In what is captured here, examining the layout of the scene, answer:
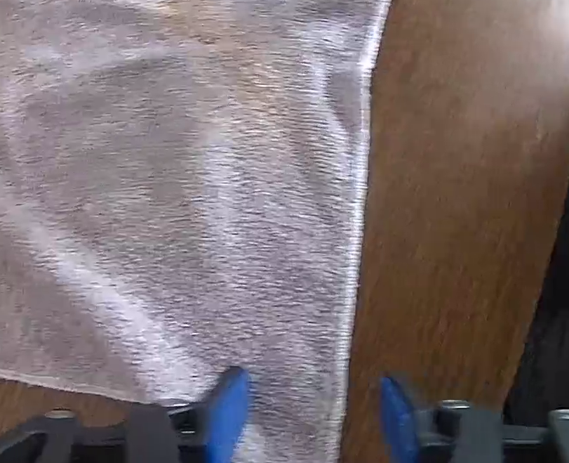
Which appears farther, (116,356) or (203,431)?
(116,356)

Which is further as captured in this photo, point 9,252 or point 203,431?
point 9,252

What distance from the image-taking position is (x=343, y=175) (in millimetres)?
161

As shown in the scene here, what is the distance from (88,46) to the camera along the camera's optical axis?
172 mm

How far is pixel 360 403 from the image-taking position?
146 mm

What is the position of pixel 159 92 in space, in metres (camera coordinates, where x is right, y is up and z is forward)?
(-0.042, 0.047, 0.167)

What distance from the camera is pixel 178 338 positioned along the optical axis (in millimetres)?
149

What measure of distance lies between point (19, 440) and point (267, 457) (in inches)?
3.09

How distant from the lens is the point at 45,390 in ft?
0.468

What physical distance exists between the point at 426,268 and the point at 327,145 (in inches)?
1.95

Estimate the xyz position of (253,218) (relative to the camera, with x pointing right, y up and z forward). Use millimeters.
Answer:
(-9, 4, 156)

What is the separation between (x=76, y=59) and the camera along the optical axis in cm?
17.1

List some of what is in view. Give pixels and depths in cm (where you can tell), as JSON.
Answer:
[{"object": "grey-lilac towel", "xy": [104, 109], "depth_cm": 16.6}, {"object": "brown wooden table", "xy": [469, 158]}]

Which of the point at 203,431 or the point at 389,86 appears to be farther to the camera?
the point at 389,86

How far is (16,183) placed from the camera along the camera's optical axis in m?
0.157

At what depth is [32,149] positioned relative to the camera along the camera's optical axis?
161 millimetres

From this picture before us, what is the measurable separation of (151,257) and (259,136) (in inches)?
2.00

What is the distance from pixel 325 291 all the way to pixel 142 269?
2.16 inches
